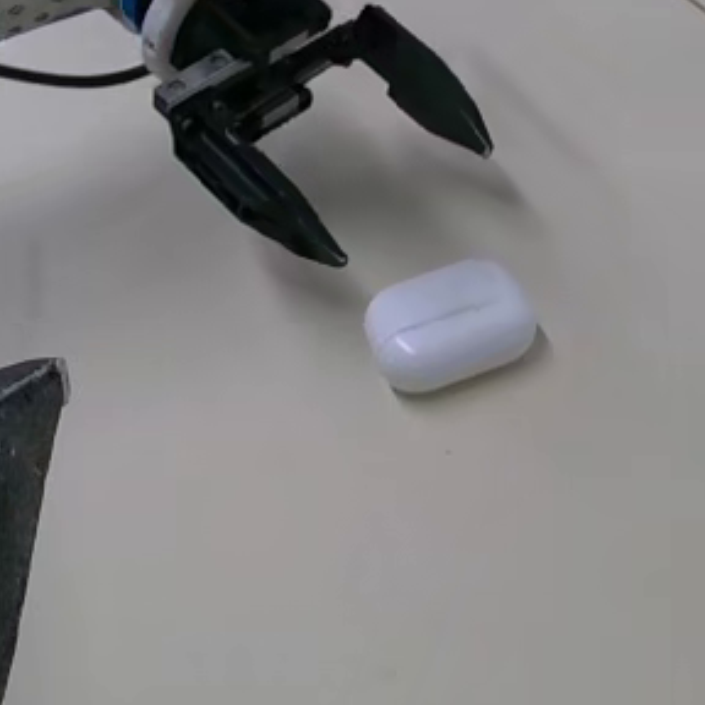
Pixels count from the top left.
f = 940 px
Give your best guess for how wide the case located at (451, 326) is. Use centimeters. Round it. Looks like 5 cm.
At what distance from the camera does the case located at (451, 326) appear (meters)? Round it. The case located at (451, 326) sits about 0.31 m away.
